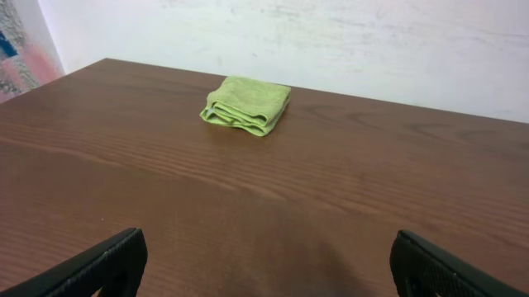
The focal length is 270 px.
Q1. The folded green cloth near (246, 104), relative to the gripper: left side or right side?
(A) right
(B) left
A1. (B) left

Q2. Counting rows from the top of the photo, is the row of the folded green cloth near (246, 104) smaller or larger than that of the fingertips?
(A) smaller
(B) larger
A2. (A) smaller

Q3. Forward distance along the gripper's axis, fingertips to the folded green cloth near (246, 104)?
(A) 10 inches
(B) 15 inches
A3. (B) 15 inches

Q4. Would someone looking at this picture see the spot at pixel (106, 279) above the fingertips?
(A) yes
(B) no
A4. (B) no

